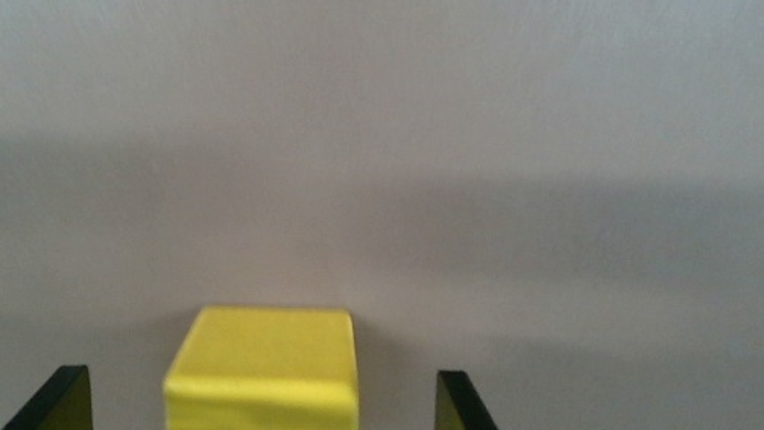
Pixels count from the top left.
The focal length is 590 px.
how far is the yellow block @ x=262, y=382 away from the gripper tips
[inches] 0.5 in
